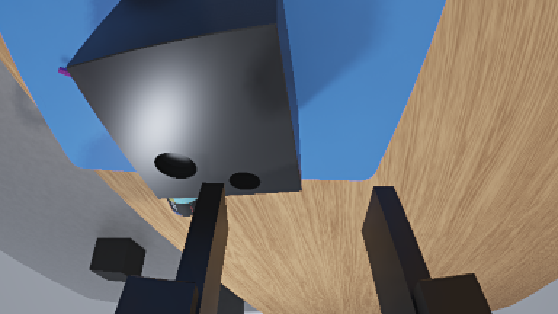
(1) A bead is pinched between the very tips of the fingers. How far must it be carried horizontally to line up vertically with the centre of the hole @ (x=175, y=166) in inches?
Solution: Approx. 2 in.
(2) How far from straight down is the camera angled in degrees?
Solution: Approx. 52 deg.
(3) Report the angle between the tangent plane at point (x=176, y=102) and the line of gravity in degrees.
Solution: Approx. 90 deg.
